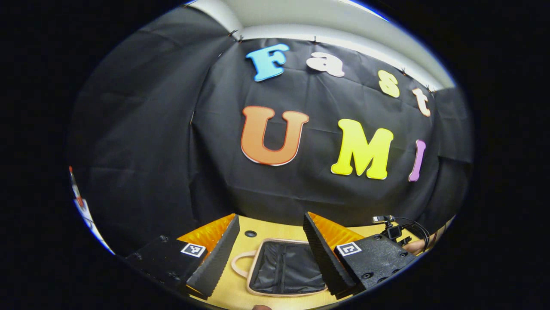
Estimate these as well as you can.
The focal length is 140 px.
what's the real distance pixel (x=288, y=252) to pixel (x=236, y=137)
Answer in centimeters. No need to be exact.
57 centimeters
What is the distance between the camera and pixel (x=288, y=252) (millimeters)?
345 millimeters
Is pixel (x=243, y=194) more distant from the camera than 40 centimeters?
yes
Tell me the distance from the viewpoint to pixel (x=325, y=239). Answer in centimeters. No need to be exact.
8 centimeters
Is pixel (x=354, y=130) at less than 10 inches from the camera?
no
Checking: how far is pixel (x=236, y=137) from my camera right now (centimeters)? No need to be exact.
60 centimeters
